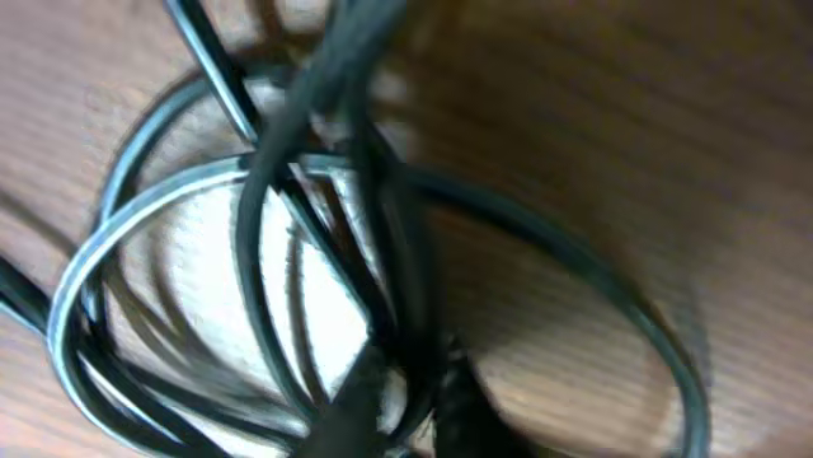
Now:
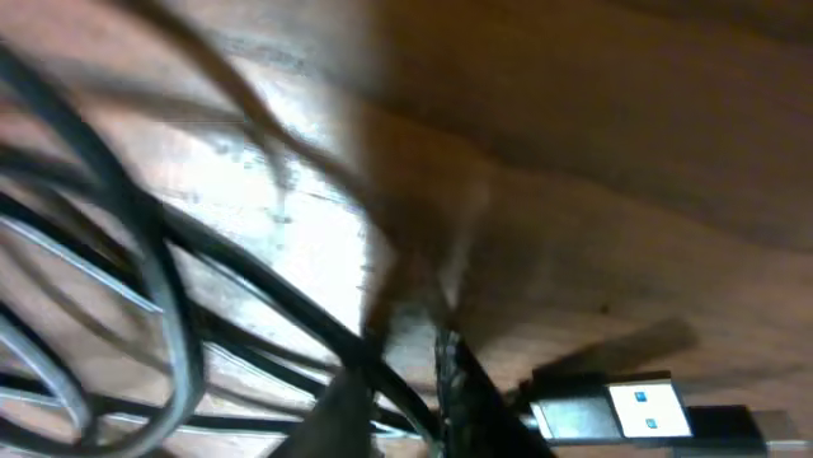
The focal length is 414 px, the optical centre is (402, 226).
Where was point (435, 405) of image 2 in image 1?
on the gripper
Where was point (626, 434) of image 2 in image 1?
out of view
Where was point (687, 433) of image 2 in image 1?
out of view
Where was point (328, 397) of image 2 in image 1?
on the gripper
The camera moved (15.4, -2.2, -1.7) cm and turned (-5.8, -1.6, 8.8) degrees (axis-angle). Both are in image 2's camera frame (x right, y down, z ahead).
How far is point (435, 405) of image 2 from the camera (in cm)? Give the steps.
In image 1: it moves with the camera, so can't triangulate
Estimated depth ~ 6.4 cm
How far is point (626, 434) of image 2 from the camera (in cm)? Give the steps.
In image 1: out of view, so can't triangulate
Estimated depth ~ 8.9 cm
